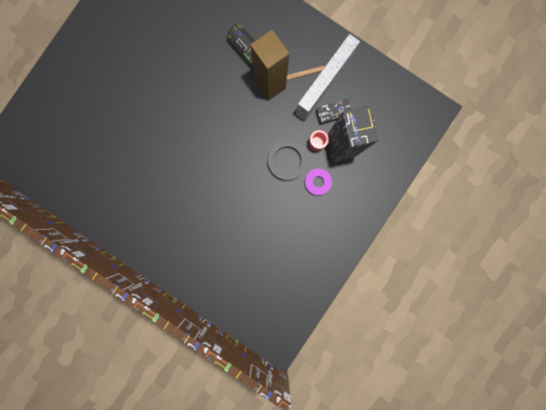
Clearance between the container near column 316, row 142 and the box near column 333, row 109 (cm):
3.0
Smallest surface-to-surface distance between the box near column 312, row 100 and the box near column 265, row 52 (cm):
6.5
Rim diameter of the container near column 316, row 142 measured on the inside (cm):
3.8
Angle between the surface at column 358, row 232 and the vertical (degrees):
90
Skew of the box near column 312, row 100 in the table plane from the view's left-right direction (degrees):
54
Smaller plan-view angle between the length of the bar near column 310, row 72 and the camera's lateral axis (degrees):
15
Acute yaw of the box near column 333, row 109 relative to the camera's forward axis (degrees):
74
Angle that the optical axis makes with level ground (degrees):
89
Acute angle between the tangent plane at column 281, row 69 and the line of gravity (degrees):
0
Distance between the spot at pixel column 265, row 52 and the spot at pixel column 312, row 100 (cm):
18.4
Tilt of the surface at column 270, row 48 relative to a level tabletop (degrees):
0
